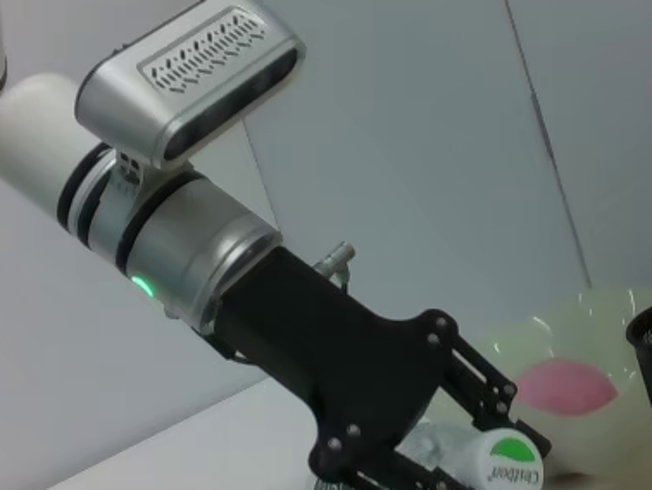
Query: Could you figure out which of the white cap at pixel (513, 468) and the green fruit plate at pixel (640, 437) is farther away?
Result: The green fruit plate
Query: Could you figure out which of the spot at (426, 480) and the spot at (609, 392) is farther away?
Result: The spot at (609, 392)
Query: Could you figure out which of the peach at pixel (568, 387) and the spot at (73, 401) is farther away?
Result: The spot at (73, 401)
